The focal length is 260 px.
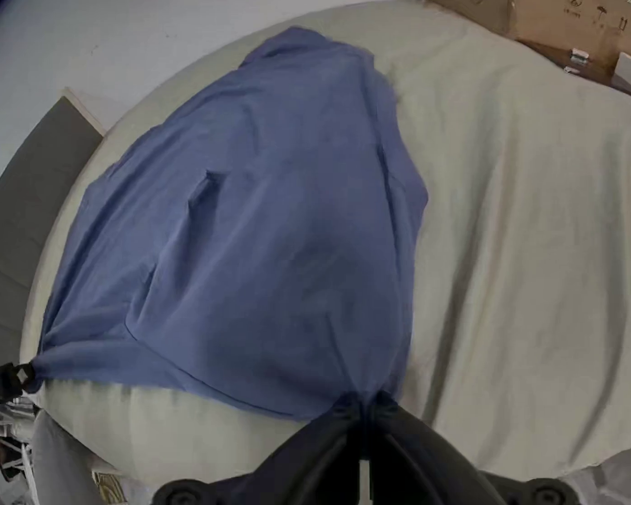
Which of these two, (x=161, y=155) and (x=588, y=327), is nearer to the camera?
(x=588, y=327)

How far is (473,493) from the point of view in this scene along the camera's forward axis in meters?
0.032

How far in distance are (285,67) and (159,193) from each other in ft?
0.759

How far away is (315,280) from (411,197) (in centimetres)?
8.3

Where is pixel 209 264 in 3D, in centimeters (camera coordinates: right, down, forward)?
(-7.9, 0.7, 18.4)

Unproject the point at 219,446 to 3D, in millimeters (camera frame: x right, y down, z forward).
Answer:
(-69, 121, 130)

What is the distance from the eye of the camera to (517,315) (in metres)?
0.109

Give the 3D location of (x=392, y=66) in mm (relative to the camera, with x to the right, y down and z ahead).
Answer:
(85, -244, 270)

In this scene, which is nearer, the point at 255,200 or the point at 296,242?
the point at 296,242

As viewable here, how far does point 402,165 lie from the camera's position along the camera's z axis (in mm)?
176

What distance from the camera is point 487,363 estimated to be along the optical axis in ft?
0.344

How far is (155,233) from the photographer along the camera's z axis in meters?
0.223

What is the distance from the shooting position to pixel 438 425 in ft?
0.325

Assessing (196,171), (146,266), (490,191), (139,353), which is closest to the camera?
(490,191)

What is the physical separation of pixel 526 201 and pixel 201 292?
0.785 ft

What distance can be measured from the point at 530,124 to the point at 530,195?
3.96 inches

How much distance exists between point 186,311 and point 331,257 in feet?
0.373

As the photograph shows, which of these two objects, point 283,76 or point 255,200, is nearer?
point 255,200

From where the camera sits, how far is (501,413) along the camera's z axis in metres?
0.090

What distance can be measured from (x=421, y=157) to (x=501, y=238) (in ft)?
0.285

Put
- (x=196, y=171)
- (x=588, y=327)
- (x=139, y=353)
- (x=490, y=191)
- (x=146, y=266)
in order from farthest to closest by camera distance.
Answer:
(x=196, y=171) > (x=146, y=266) > (x=139, y=353) > (x=490, y=191) > (x=588, y=327)

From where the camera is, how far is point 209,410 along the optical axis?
0.144m

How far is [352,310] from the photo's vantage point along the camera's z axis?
5.59 inches
